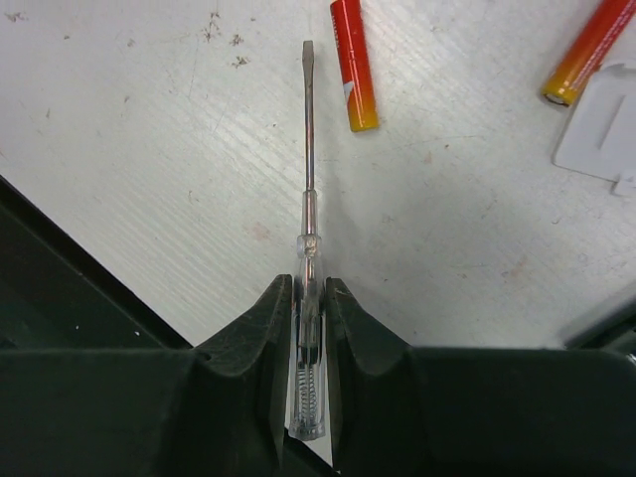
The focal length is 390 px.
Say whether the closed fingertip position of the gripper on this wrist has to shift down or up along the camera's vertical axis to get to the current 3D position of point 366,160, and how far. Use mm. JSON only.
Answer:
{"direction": "up", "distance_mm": 48}

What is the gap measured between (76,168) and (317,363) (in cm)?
13.8

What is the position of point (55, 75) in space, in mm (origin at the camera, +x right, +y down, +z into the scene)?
(-111, -69, 164)

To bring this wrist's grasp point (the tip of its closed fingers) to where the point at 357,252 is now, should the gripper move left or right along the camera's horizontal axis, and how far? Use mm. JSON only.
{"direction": "right", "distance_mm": 19}

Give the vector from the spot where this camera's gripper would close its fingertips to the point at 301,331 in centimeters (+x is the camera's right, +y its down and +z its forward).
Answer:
(-0.2, 1.3, -1.9)

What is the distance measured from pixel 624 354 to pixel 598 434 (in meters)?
0.138

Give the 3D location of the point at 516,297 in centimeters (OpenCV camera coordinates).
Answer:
(7.6, 2.3, 14.8)

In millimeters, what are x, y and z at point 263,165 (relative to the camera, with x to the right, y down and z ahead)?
(-21, -28, 155)

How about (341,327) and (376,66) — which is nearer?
(341,327)

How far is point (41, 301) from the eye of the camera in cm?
19.6

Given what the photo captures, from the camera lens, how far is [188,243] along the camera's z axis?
6.76 inches

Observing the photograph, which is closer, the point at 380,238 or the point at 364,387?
the point at 364,387

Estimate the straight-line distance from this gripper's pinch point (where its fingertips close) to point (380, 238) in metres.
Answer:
0.034

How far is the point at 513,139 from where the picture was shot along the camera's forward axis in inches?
5.30

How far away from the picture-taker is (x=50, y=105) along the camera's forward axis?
0.168 metres

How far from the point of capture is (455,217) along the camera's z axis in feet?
0.477

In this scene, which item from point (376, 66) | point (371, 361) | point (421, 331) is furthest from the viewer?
point (421, 331)

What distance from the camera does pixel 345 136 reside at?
14.6 centimetres

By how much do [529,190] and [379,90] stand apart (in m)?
0.064

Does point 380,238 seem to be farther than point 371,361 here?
Yes

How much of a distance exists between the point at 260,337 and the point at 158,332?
0.123m

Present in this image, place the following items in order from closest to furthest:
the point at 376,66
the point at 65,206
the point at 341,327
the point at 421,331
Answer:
the point at 341,327
the point at 376,66
the point at 421,331
the point at 65,206

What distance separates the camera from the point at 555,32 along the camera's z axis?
0.408ft

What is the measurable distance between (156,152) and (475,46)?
0.128 meters

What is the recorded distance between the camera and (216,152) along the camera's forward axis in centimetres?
15.8

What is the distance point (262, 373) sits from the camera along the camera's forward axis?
6.2 cm

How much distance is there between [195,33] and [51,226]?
115mm
